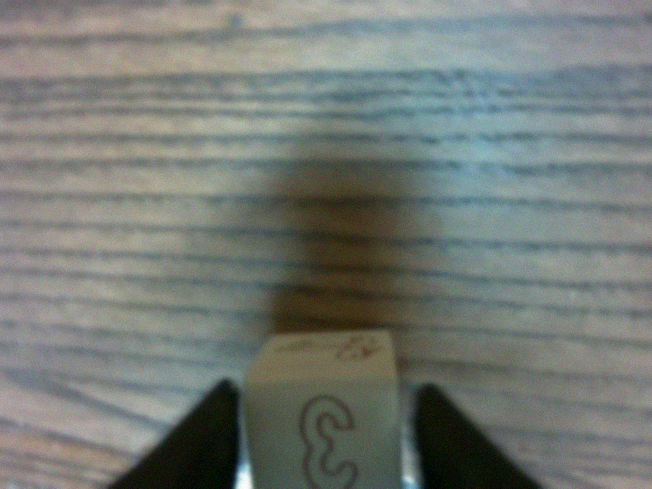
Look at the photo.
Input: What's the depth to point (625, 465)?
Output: Approximately 11.1 cm.
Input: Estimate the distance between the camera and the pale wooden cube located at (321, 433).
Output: Roughly 8.0 cm from the viewpoint.
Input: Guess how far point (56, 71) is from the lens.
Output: 11.5 cm from the camera.
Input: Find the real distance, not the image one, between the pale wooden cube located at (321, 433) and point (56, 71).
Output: Around 11.1 cm, point to point.
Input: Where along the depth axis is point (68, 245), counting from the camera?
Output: The camera is 11.9 cm from point (68, 245).
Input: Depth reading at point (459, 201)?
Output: Estimated at 10.9 cm.
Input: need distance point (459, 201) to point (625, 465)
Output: Somewhere around 8.1 cm.
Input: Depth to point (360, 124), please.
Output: Close to 10.9 cm.
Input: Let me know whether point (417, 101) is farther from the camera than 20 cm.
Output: No
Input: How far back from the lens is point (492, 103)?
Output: Looks like 10.6 cm.
